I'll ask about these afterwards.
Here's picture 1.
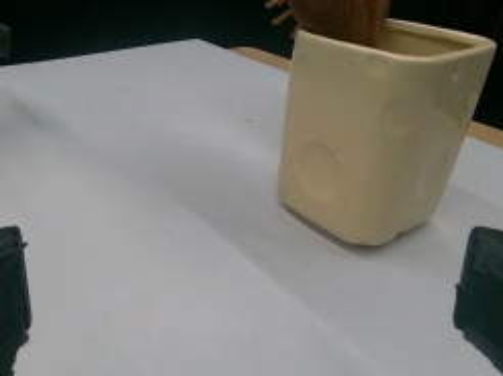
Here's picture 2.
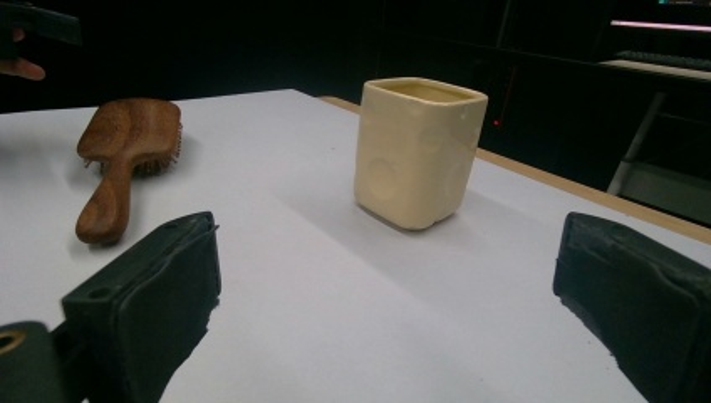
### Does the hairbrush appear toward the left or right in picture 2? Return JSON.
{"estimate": "left"}

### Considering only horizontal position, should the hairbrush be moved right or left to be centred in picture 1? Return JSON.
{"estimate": "left"}

